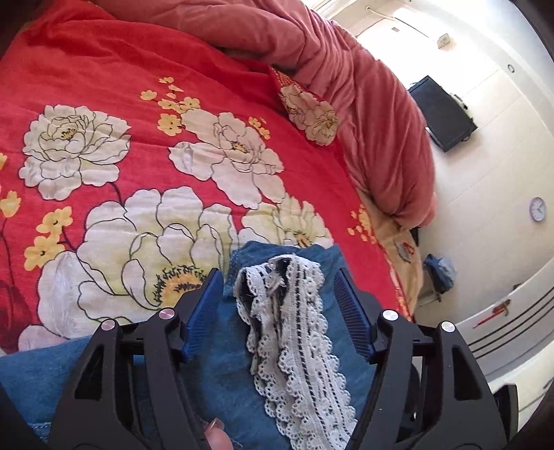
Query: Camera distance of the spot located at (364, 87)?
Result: 47.8 cm
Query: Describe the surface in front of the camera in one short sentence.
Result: It is a bed covered with a red fabric patterned with large cream flowers.
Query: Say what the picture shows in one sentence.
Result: A black two-fingered gripper is over blue fabric with white lacy trim on a red floral bedspread, with a tilted view of a white-walled room behind it.
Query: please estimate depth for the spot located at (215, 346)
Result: 10.3 cm
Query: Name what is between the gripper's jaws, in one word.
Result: Fabric
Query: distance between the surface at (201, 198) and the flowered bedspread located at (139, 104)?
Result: 14.0 cm
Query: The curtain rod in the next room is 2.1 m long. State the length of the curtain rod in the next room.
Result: 2.1 m
